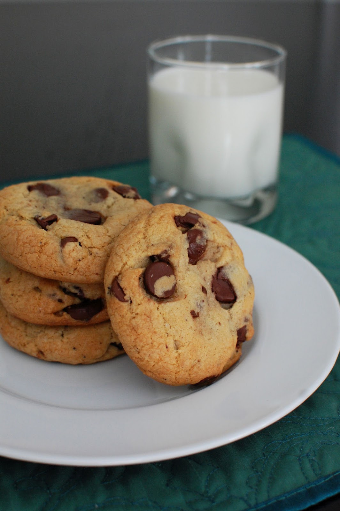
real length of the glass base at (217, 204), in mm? 70mm.
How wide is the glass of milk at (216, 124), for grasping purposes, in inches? roughly 2.9in
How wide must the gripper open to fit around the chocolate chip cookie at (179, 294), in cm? Somewhere near 7.2cm.
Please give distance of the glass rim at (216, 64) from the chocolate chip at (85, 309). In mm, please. About 171mm apart.
